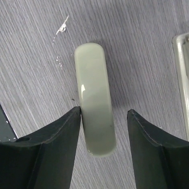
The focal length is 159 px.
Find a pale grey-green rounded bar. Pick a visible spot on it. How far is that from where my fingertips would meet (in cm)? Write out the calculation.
Where the fingertips would meet: pixel (103, 111), depth ≈ 14.9 cm
Pale grey-green rounded bar: pixel (95, 96), depth ≈ 13.8 cm
Ahead = object depth - fingertip depth = 13.8 - 14.9 = -1.1 cm
Right of the fingertips ≈ -0.6 cm
Down from the fingertips ≈ -1.4 cm
Total distance = sqrt(ahead^2 + right^2 + down^2) = sqrt((-1.1)^2 + (-0.6)^2 + (-1.4)^2) = 1.9 cm
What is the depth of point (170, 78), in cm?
18.9
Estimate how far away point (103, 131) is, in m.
0.14
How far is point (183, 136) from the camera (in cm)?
20.8
